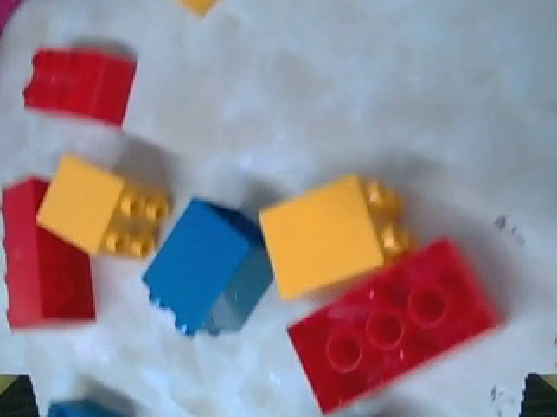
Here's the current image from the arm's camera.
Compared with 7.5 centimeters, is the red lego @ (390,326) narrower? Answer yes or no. yes
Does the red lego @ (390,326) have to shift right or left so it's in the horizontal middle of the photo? left
